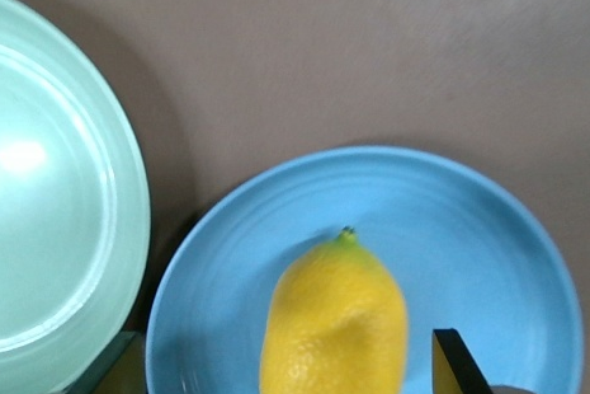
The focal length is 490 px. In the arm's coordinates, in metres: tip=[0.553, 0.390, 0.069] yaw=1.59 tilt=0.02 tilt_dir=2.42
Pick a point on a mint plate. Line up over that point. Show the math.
Mint plate: at (1, 195)
Going straight down, the gripper lands at: (292, 305)
Offset right in the image ≈ -0.129 m
Offset up in the image ≈ 0.039 m
Image right, in the arm's axes = (cos(yaw), sin(yaw)) = (cos(1.59), sin(1.59)) = (-0.019, 1.000)
Image up, in the arm's axes = (-sin(yaw), cos(yaw)) = (-1.000, -0.019)
Move = offset right × image right + offset up × image up = -0.129 × (-0.019, 1.000) + 0.039 × (-1.000, -0.019) = (-0.037, -0.130) m
Target = tip + move = (0.553, 0.390) + (-0.037, -0.130) = (0.516, 0.260) m
Distance to move = √((-0.037)² + (-0.130)²) = 0.135 m
Lined up to begin with (within 0.02 m)? 0.135 ≥ 0.02, so no
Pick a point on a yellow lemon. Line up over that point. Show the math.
Yellow lemon: at (334, 341)
Going straight down, the gripper lands at: (292, 305)
Offset right in the image ≈ 0.016 m
Offset up in the image ≈ -0.011 m
Image right, in the arm's axes = (cos(yaw), sin(yaw)) = (cos(1.59), sin(1.59)) = (-0.019, 1.000)
Image up, in the arm's axes = (-sin(yaw), cos(yaw)) = (-1.000, -0.019)
Move = offset right × image right + offset up × image up = 0.016 × (-0.019, 1.000) + (-0.011) × (-1.000, -0.019) = (0.011, 0.016) m
Target = tip + move = (0.553, 0.390) + (0.011, 0.016) = (0.564, 0.406) m
Distance to move = √(0.011² + 0.016²) = 0.019 m
Lined up to begin with (within 0.02 m)? 0.019 < 0.02, so yes
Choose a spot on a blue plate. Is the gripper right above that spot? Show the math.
Blue plate: at (509, 271)
Going straight down, the gripper lands at: (292, 305)
Offset right in the image ≈ 0.099 m
Offset up in the image ≈ -0.001 m
Image right, in the arm's axes = (cos(yaw), sin(yaw)) = (cos(1.59), sin(1.59)) = (-0.019, 1.000)
Image up, in the arm's axes = (-sin(yaw), cos(yaw)) = (-1.000, -0.019)
Move = offset right × image right + offset up × image up = 0.099 × (-0.019, 1.000) + (-0.001) × (-1.000, -0.019) = (-0.001, 0.099) m
Target = tip + move = (0.553, 0.390) + (-0.001, 0.099) = (0.552, 0.489) m
Distance to move = √((-0.001)² + 0.099²) = 0.099 m
Lined up (within 0.02 m)? 0.099 ≥ 0.02, so no
